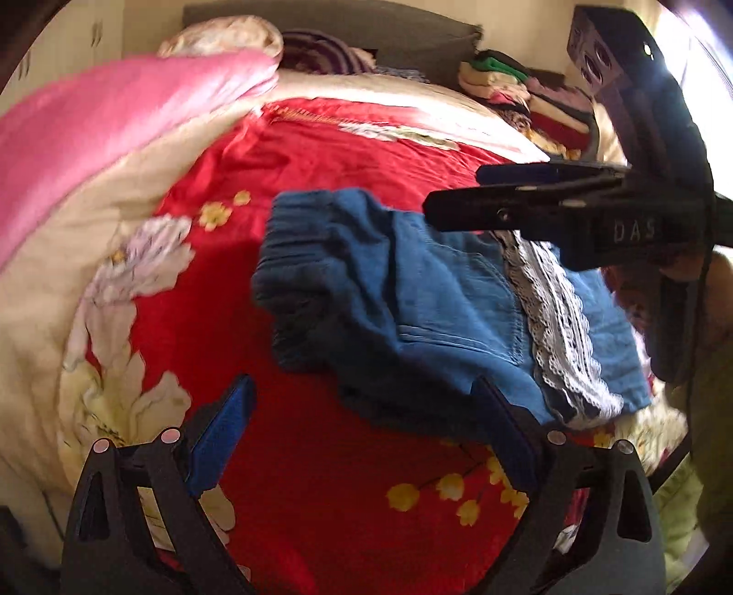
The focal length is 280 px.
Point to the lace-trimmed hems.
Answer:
[555, 311]

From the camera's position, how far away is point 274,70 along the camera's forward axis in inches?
23.99

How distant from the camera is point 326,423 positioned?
0.127 metres

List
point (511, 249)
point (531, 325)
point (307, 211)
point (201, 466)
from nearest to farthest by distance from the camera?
point (201, 466)
point (307, 211)
point (531, 325)
point (511, 249)

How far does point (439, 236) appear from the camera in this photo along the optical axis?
211mm

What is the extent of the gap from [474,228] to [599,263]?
0.181 feet

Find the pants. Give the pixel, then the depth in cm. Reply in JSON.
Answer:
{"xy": [399, 293], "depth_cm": 13.3}

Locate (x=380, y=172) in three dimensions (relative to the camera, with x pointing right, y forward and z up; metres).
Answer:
(0.019, 0.287, 0.143)

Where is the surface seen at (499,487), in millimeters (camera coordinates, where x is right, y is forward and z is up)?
(78, 121, -106)

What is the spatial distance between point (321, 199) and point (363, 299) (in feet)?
0.217

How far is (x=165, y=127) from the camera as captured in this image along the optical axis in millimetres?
358

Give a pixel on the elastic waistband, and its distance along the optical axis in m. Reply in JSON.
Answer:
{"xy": [298, 256], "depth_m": 0.124}

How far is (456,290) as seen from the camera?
0.535 ft

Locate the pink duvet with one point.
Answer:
[115, 119]

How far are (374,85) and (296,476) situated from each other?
123.5 centimetres

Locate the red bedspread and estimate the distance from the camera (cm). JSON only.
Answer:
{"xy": [348, 137], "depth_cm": 34.3}

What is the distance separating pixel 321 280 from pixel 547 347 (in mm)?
159

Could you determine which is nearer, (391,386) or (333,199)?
(391,386)

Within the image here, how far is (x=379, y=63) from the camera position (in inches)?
54.13

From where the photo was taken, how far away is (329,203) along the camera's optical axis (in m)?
0.146

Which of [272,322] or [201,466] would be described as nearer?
[201,466]

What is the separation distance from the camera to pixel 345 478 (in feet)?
0.372
